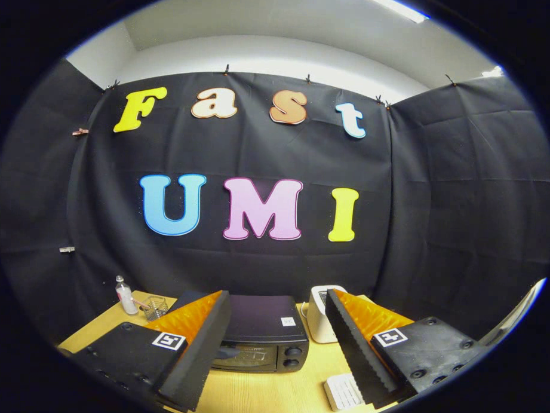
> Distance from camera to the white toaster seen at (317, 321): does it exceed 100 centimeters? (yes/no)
No
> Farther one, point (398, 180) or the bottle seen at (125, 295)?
point (398, 180)
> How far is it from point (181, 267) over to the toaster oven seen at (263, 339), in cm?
64.5
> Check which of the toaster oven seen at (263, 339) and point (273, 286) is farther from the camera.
point (273, 286)
